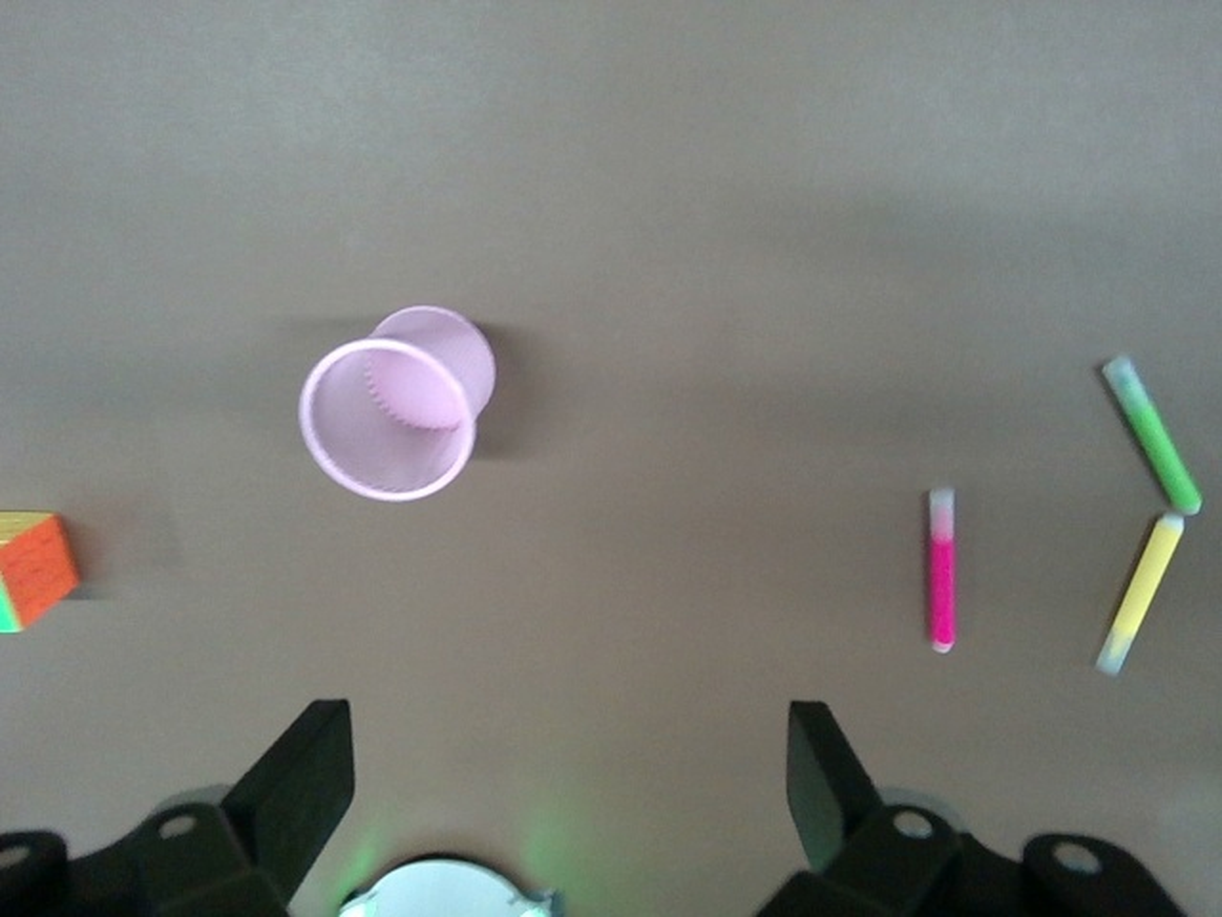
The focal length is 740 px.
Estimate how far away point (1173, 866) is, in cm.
66.1
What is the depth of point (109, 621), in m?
0.56
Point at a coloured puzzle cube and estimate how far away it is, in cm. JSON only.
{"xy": [37, 570], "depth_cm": 50.4}
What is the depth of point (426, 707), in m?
0.59
